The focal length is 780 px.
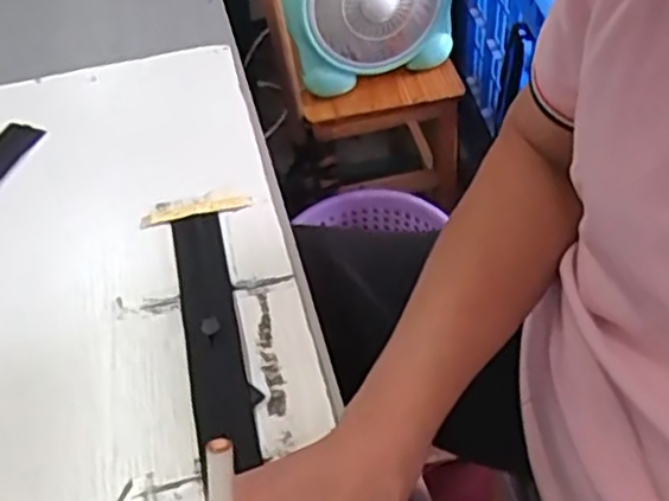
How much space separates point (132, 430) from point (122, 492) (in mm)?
32

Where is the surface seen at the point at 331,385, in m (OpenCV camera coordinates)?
(-0.001, 0.075, 0.440)

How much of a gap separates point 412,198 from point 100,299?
2.327 feet

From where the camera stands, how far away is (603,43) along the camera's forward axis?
0.940ft

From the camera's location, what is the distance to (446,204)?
114.4 cm

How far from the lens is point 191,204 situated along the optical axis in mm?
517

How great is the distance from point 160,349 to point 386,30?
652 millimetres

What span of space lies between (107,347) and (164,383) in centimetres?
4.9

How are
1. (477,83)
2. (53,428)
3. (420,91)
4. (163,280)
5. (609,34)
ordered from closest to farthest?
(609,34) → (53,428) → (163,280) → (420,91) → (477,83)

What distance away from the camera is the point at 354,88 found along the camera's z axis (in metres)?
1.044

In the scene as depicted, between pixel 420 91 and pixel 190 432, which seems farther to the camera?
pixel 420 91

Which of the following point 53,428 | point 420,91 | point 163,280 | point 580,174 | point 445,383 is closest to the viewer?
point 580,174

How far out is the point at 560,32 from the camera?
0.356 m

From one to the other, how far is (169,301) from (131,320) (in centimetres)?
2.4

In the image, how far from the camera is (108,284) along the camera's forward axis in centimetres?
48.6

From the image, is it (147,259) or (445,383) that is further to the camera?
(147,259)

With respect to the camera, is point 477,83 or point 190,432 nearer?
point 190,432

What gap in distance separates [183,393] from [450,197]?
30.62 inches

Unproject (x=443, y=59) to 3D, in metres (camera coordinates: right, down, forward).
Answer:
(0.151, -0.267, 1.063)

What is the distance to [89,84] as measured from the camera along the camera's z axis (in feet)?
1.984

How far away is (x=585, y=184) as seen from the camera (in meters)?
0.317

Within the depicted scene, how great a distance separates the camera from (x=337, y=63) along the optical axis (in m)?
1.016

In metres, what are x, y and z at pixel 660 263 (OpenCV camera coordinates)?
(0.121, 0.005, 0.280)
